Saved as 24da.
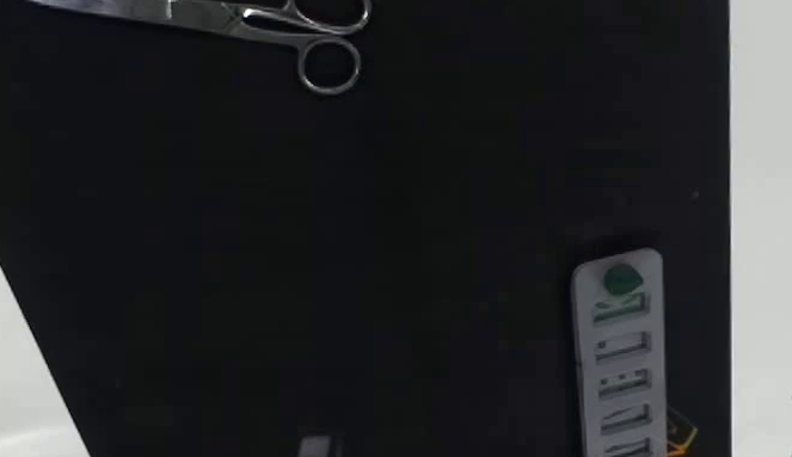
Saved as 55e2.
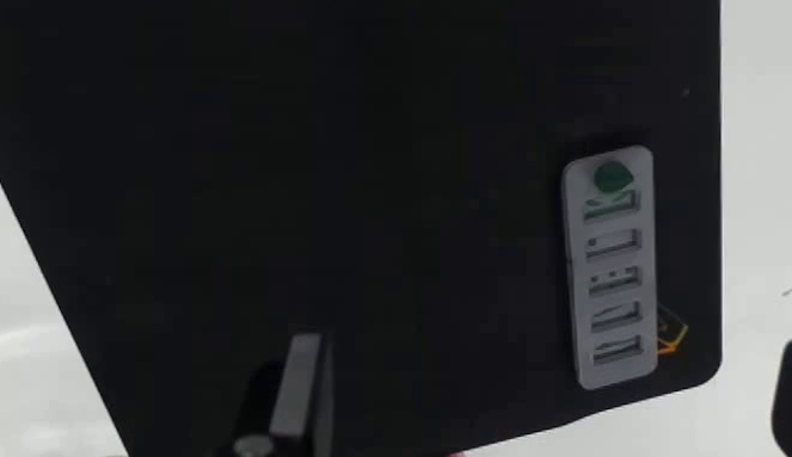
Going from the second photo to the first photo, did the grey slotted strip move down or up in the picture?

down

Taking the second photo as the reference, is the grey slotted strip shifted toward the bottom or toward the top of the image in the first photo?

toward the bottom

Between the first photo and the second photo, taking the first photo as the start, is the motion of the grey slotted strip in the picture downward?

no

